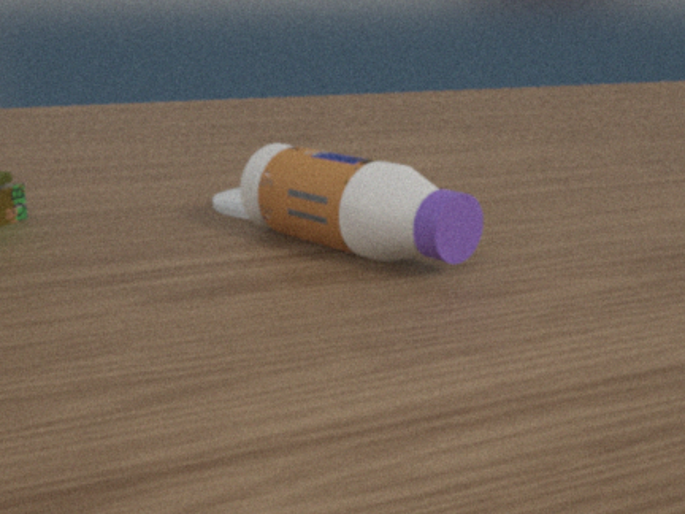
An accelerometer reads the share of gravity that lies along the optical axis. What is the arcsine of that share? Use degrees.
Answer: 15°
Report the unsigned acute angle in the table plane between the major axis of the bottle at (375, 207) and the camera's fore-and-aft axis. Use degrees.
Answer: 42°
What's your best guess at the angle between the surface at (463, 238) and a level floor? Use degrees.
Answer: 90°
